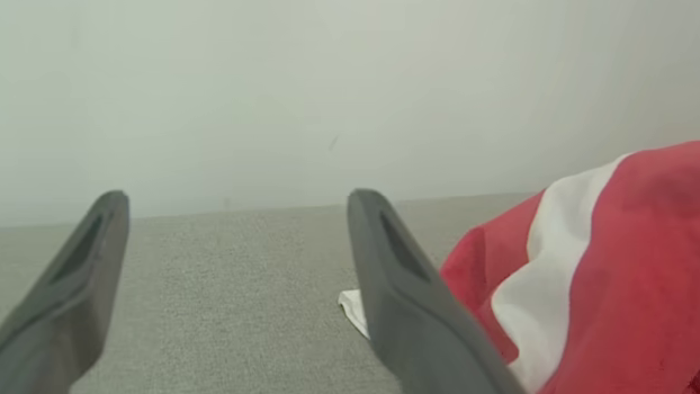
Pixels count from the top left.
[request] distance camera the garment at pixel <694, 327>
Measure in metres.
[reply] 0.235 metres.
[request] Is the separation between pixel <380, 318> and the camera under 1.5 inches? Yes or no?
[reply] No.
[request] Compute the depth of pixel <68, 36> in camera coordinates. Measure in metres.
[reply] 0.470 metres.
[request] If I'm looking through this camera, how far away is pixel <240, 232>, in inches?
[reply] 15.9 inches.
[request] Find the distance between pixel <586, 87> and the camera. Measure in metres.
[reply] 0.737 metres.
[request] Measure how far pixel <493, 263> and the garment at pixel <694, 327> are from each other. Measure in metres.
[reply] 0.091 metres.
